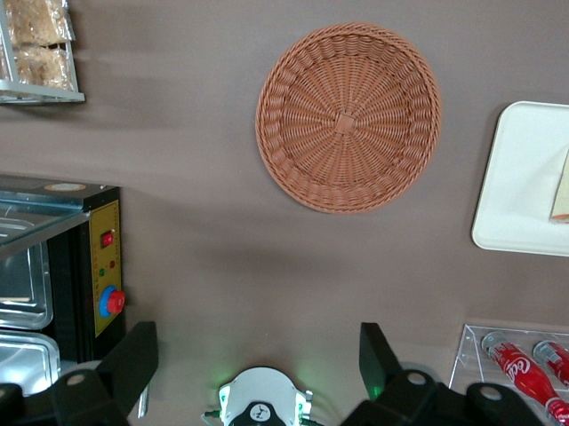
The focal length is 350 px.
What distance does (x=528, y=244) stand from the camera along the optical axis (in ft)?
2.117

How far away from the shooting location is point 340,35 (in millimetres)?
515

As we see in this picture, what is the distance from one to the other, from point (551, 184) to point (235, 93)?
585mm

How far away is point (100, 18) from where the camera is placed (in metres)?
0.565

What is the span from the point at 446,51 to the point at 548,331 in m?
0.585

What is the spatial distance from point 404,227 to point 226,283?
1.189 feet

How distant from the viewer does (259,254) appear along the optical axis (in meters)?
0.668

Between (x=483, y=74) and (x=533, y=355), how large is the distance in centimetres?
56.6

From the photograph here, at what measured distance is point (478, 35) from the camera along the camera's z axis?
556 millimetres

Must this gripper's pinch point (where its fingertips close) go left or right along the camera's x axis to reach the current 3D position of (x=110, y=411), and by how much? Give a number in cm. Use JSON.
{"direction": "left", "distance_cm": 3.1}

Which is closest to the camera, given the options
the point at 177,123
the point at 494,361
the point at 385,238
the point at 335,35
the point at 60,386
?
the point at 60,386

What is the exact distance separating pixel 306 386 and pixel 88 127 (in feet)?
2.215

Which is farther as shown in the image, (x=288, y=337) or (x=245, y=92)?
(x=288, y=337)

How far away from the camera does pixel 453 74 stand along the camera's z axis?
0.573 m

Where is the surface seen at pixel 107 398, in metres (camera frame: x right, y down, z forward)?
(-0.051, 0.051, 0.097)

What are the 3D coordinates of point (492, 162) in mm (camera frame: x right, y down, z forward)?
(363, -97, 606)

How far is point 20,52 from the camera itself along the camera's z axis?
53.8cm

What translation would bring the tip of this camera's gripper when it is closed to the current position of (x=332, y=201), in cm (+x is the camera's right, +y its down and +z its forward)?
(9.0, -8.1, 43.2)

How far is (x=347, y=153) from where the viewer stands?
0.600 meters

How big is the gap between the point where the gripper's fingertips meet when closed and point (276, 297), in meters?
0.539

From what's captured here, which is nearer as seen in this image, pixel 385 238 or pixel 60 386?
pixel 60 386

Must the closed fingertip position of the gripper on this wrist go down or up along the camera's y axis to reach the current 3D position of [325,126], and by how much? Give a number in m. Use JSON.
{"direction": "up", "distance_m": 0.209}

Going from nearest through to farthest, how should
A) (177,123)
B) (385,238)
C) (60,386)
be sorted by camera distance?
(60,386)
(177,123)
(385,238)

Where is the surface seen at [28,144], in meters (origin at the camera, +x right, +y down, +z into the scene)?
(-0.472, -0.134, 0.624)

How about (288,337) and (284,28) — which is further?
(288,337)

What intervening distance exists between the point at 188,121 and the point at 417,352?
644 mm

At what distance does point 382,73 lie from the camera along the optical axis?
1.849 feet
